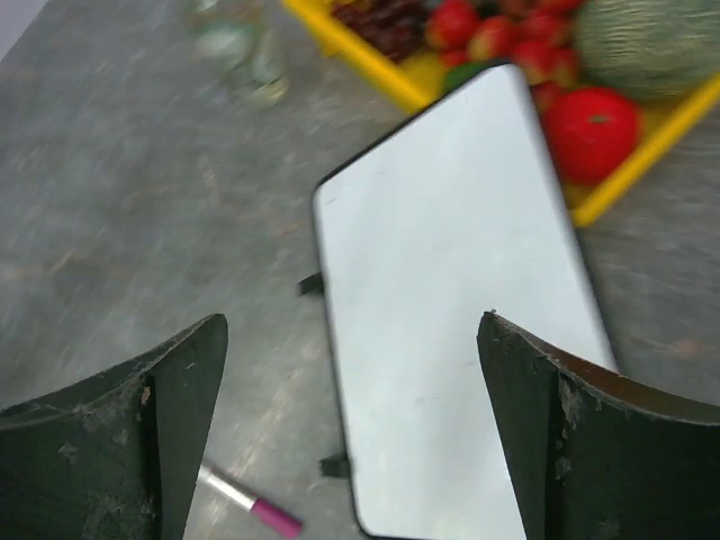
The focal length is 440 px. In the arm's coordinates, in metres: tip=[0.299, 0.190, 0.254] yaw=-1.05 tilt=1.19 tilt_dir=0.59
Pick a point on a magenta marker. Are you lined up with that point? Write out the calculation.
Magenta marker: at (276, 518)
Spot straight below the gripper: (396, 368)
Offset right in the image ≈ -0.108 m
Offset up in the image ≈ -0.112 m
Image right, in the arm's axes = (cos(yaw), sin(yaw)) = (cos(-1.05), sin(-1.05)) = (0.498, -0.867)
Image up, in the arm's axes = (-sin(yaw), cos(yaw)) = (0.867, 0.498)
Move = offset right × image right + offset up × image up = -0.108 × (0.498, -0.867) + (-0.112) × (0.867, 0.498) = (-0.151, 0.038) m
Target = tip + move = (0.299, 0.190) + (-0.151, 0.038) = (0.148, 0.228) m
Distance to move = √((-0.151)² + 0.038²) = 0.156 m
Lined up (within 0.02 m)? 0.156 ≥ 0.02, so no
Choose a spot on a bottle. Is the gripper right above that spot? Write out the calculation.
Bottle: at (233, 36)
Spot straight below the gripper: (396, 368)
Offset right in the image ≈ -0.128 m
Offset up in the image ≈ 0.284 m
Image right, in the arm's axes = (cos(yaw), sin(yaw)) = (cos(-1.05), sin(-1.05)) = (0.498, -0.867)
Image up, in the arm's axes = (-sin(yaw), cos(yaw)) = (0.867, 0.498)
Move = offset right × image right + offset up × image up = -0.128 × (0.498, -0.867) + 0.284 × (0.867, 0.498) = (0.182, 0.252) m
Target = tip + move = (0.299, 0.190) + (0.182, 0.252) = (0.481, 0.442) m
Distance to move = √(0.182² + 0.252²) = 0.311 m
Lined up (within 0.02 m)? 0.311 ≥ 0.02, so no
